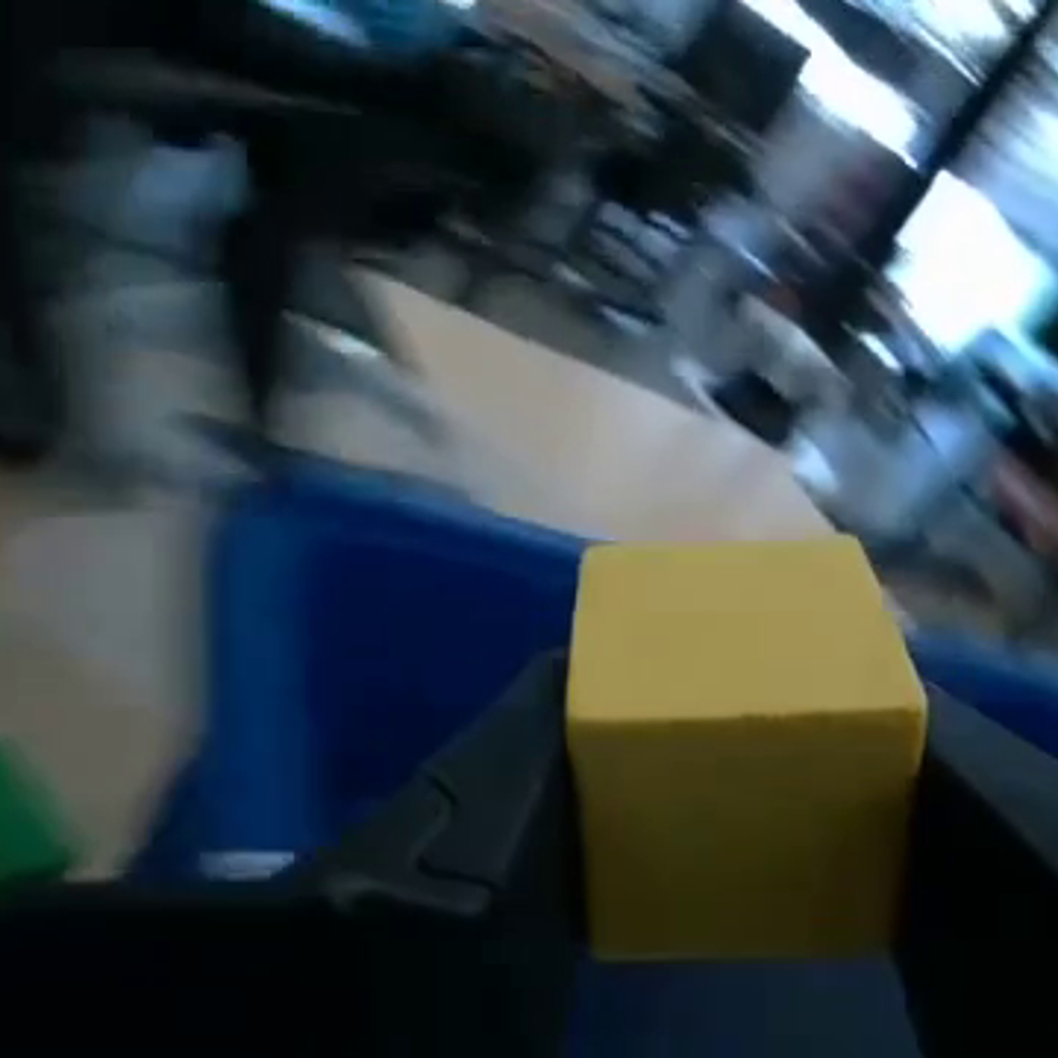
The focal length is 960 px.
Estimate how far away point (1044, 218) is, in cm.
333.7
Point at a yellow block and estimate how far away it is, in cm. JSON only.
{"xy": [745, 695], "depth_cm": 8.3}
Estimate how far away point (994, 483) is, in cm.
298.0
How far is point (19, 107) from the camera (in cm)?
15.0
